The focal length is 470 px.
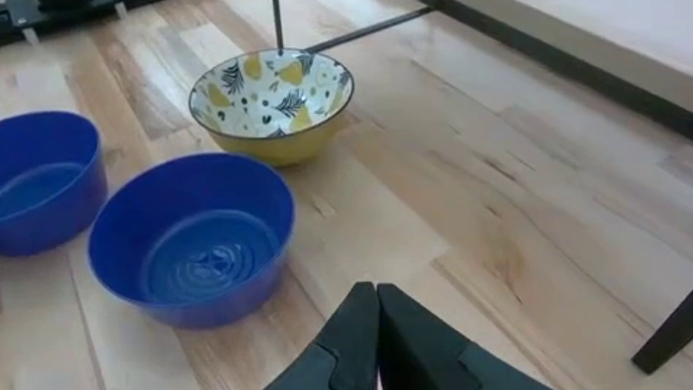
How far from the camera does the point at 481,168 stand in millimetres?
361

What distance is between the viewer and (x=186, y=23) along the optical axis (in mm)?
567

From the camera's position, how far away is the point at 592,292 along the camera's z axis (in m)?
0.278

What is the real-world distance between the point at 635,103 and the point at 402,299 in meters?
0.393

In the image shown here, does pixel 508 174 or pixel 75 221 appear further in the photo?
pixel 508 174

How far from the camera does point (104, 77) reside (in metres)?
0.484

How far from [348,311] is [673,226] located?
1.016 ft

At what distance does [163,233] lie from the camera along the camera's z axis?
1.027 feet

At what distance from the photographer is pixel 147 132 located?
41.0 cm

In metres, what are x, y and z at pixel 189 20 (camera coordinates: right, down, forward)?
(-0.190, -0.210, 0.570)

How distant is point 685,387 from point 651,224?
0.375 feet

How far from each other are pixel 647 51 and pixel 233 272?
0.241 meters

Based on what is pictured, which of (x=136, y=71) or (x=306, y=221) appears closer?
(x=306, y=221)

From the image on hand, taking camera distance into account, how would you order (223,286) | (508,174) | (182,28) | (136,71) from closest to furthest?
(223,286), (508,174), (136,71), (182,28)

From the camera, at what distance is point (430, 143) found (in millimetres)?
384

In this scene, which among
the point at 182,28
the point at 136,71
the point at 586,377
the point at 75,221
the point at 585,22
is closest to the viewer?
the point at 585,22

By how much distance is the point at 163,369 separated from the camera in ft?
0.825

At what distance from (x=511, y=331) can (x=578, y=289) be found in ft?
0.173

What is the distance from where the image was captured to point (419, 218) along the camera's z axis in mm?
325

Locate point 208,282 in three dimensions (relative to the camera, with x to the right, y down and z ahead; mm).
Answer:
(-87, 55, 290)

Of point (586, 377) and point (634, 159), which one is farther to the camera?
point (634, 159)

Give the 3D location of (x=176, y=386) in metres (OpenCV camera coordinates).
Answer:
(-0.092, 0.103, 0.244)

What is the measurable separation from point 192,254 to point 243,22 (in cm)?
35.2
